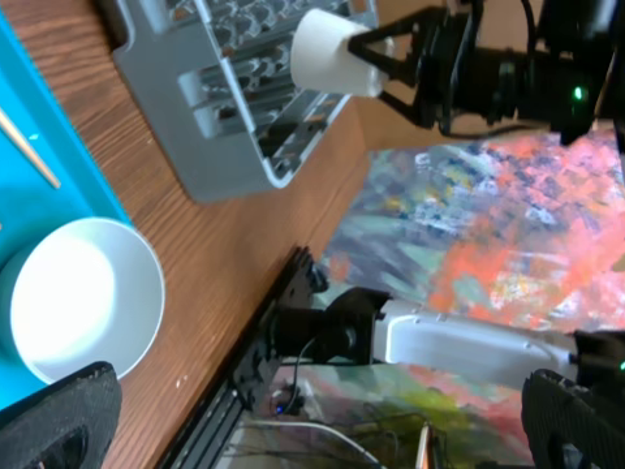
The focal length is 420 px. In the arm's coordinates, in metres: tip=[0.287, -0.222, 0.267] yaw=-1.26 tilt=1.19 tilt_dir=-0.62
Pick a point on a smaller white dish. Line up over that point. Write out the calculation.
Smaller white dish: pixel (80, 288)
Where the gripper would land: left of the picture
Error right in the picture: about 0.122 m
Error up in the picture: about 0.021 m
Picture right, in the arm's axes = (cos(yaw), sin(yaw)) = (cos(-1.26), sin(-1.26)) = (0.306, -0.952)
Picture up, in the arm's axes = (-sin(yaw), cos(yaw)) = (0.952, 0.306)
Move = error right * picture right + error up * picture up = 0.122 * (0.306, -0.952) + 0.021 * (0.952, 0.306) = (0.057, -0.110) m
New position = tip + move = (0.287, -0.222) + (0.057, -0.110) = (0.344, -0.332) m
Length of the move = sqrt(0.057^2 + (-0.110)^2) = 0.124 m
Lined up already (within 0.02 m)? 0.124 >= 0.02, so no
